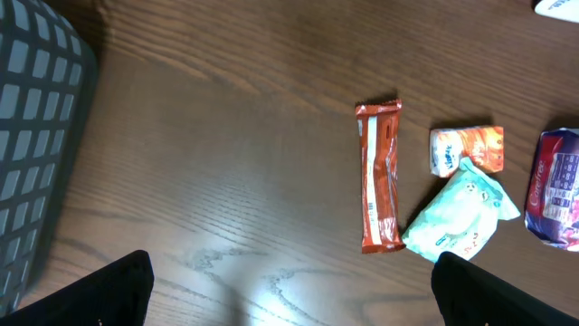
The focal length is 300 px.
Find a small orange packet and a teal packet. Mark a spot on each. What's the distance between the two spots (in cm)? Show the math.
Small orange packet: at (475, 143), depth ≈ 32.6 cm
Teal packet: at (453, 227), depth ≈ 32.7 cm
Gap in the image plane ≈ 9.7 cm
Depth gap = 32.7 − 32.6 = 0.1 cm
Distance = √(gap in the image plane² + depth gap²) = √(9.7² + 0.1²) = 9.7 cm
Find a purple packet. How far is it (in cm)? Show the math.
Pixel: (552, 213)
Edge pixels: (551, 131), (551, 244)
Size in pixels = 244 − 131 = 113 px
Real size ≈ 13.1 cm
Depth = focal length × real size ÷ size in pixels = 300 × 13.1 ÷ 113 = 34.8 cm
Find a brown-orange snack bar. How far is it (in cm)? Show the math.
Pixel: (378, 117)
Edge pixels: (378, 104), (382, 252)
Size in pixels = √((382 − 378)² + (252 − 104)²) = 148 px
Real size ≈ 17.9 cm
Depth = focal length × real size ÷ size in pixels = 300 × 17.9 ÷ 148 = 36.3 cm
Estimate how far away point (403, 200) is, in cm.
36.2
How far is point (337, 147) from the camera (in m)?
0.354
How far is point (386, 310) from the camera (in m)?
0.373
